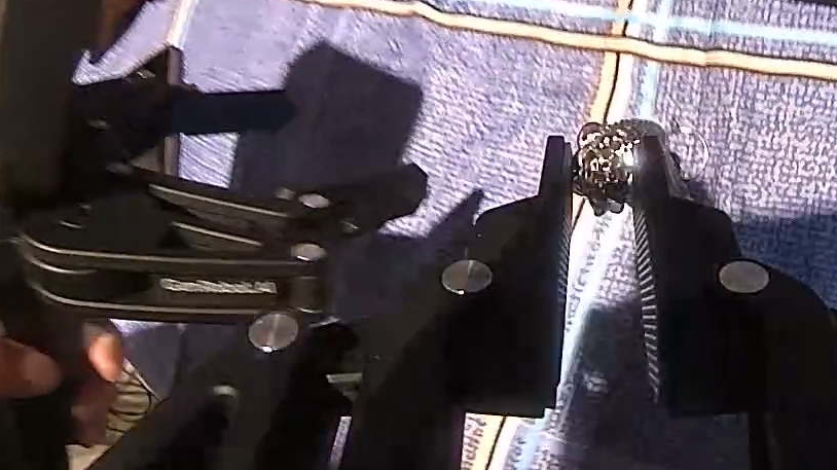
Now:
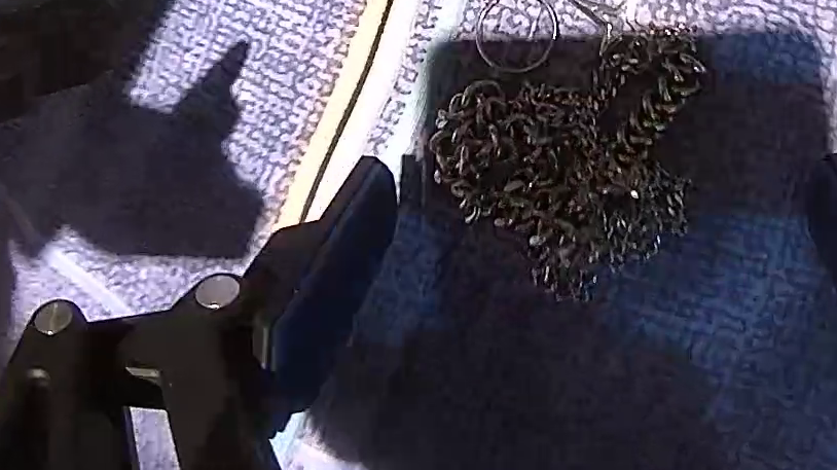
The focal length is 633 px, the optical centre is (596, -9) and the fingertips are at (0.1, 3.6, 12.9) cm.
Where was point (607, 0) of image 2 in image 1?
[731, 127]
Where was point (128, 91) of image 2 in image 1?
[404, 220]
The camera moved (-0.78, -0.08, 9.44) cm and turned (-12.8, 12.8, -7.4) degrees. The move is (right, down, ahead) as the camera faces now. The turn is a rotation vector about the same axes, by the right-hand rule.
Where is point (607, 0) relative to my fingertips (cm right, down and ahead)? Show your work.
In image 1: (731, 127)
Lens distortion: too large to triangulate
Estimated depth ≈ 14.3 cm
Right of the camera = (x − centre x) × depth ÷ focal length = (607 − 596) × 14.3 ÷ 633 = 0.2 cm
Down from the camera = (y − centre y) × depth ÷ focal length = (0 − (-9)) × 14.3 ÷ 633 = 0.2 cm
From the fingertips = (right, down, depth) − fingertips = (0.2, 0.2, 14.3) − (0.1, 3.6, 12.9) = (0.1, -3.4, 1.4) cm
Is that point where the fingertips would close? no
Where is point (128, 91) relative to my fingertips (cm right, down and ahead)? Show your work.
In image 1: (404, 220)
Lens distortion: too large to triangulate
Estimated depth ≈ 14.4 cm
Right of the camera ≈ -13.5 cm
Down from the camera ≈ 2.9 cm
From the fingertips = (right, down, depth) − fingertips = (-13.5, 2.9, 14.4) − (0.1, 3.6, 12.9) = (-13.6, -0.7, 1.5) cm
Is that point where the fingertips would close? no
